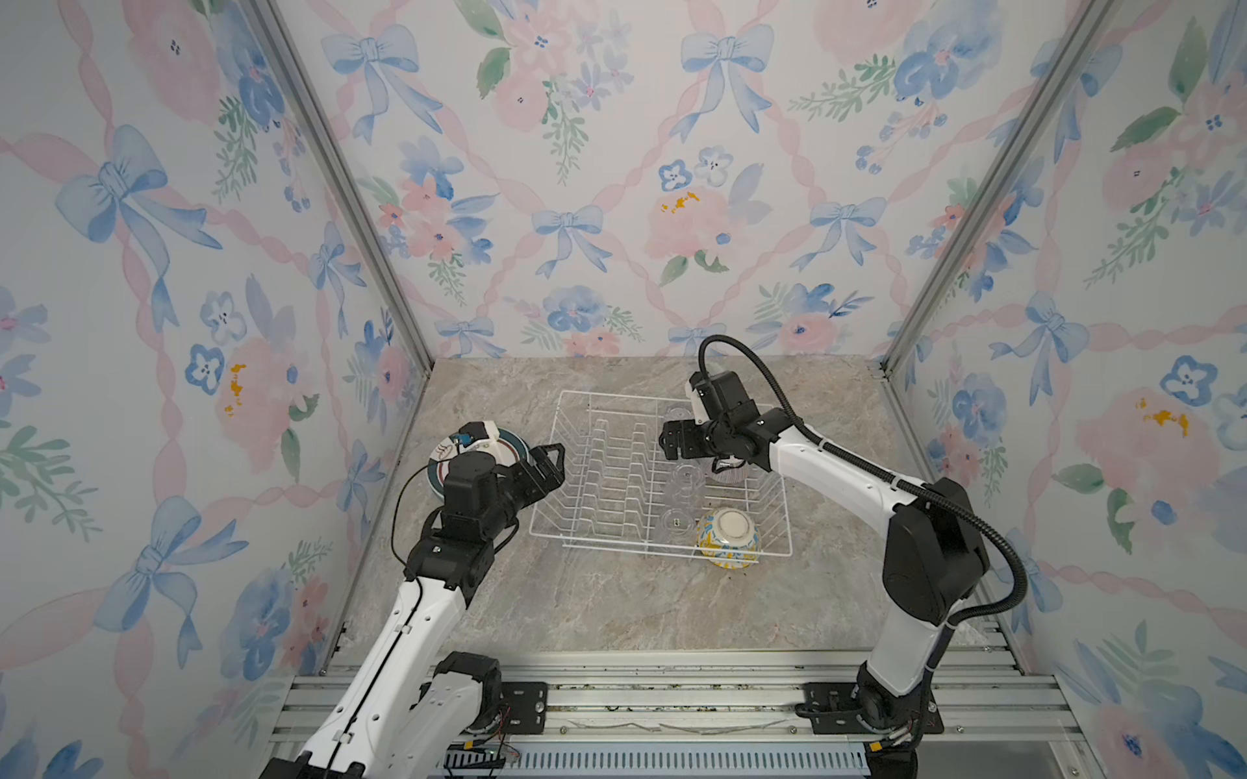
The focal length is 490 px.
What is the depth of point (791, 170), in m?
0.90
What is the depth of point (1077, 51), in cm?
71.7
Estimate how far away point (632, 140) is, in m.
0.86
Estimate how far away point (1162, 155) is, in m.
0.62
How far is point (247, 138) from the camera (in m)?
0.68
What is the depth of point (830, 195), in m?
0.93
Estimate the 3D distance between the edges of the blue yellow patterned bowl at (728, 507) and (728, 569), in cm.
10.8
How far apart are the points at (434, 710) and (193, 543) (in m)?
0.35
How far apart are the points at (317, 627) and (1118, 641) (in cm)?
124.1
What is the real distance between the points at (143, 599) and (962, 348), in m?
1.36
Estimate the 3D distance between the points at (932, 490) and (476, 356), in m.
1.05
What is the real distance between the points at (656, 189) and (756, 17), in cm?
29.3
